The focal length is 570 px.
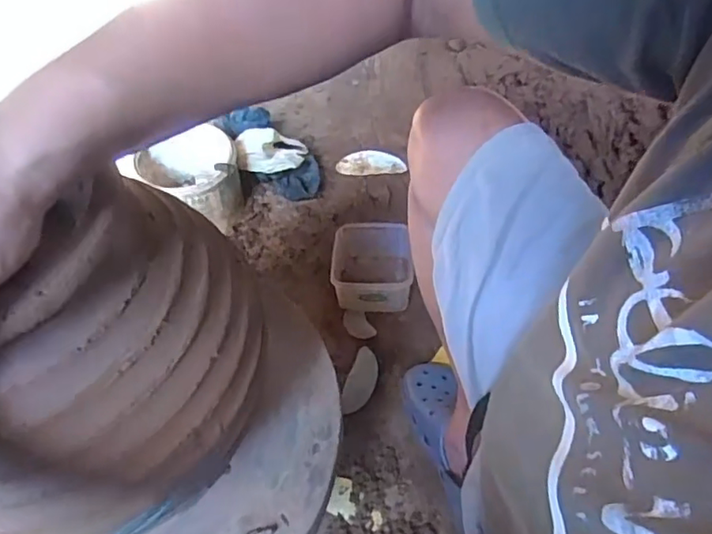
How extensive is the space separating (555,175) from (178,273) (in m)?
0.376

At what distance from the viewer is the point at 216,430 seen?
39.8cm

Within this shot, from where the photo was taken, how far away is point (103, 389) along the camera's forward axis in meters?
0.336

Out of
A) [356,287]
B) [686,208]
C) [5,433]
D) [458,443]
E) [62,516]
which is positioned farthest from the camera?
[356,287]

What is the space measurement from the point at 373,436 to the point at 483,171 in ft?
1.466

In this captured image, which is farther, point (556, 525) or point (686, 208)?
point (556, 525)

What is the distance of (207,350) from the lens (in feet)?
1.265

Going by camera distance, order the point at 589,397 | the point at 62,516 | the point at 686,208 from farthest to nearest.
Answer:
the point at 62,516 → the point at 589,397 → the point at 686,208

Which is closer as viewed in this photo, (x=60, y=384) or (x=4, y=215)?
(x=4, y=215)

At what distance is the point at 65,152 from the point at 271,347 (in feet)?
1.210

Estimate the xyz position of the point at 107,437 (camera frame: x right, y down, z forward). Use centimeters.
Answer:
(-14.6, 10.0, 34.0)

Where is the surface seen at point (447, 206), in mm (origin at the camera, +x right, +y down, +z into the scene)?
(91, -60, 562)

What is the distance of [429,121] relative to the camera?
592 mm

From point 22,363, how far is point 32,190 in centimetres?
10.4

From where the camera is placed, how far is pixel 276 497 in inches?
21.02

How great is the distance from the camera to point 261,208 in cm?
109.4

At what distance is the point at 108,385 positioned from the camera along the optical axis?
0.337 metres

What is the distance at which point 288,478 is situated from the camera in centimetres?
54.2

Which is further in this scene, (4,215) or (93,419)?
(93,419)

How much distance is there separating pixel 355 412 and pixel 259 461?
1.053 ft

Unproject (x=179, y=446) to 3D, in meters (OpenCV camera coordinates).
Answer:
(-0.114, 0.117, 0.375)

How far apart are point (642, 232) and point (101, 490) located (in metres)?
0.341

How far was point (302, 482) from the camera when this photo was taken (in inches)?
21.38
